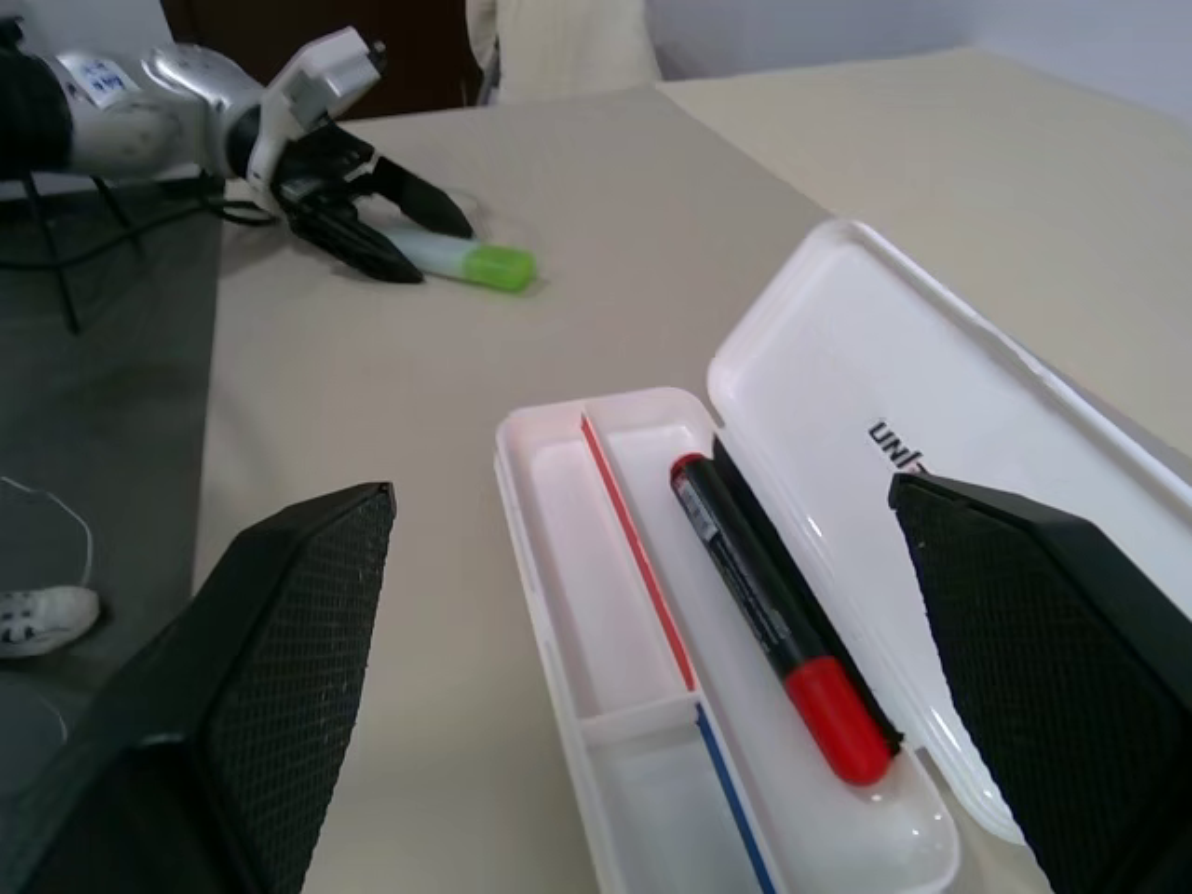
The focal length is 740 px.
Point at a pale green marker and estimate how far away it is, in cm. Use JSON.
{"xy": [503, 269], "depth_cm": 40.8}
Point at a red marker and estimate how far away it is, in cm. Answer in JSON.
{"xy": [846, 734], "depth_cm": 20.3}
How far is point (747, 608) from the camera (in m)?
0.24
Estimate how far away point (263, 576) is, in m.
0.07
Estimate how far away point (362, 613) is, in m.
0.09
